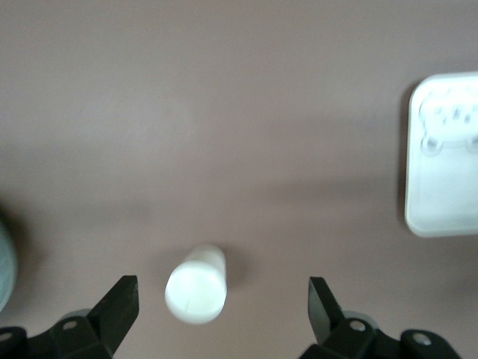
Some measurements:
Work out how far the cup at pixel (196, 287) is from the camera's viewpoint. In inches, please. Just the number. 14.7
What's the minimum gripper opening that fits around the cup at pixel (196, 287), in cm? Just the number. 7.6
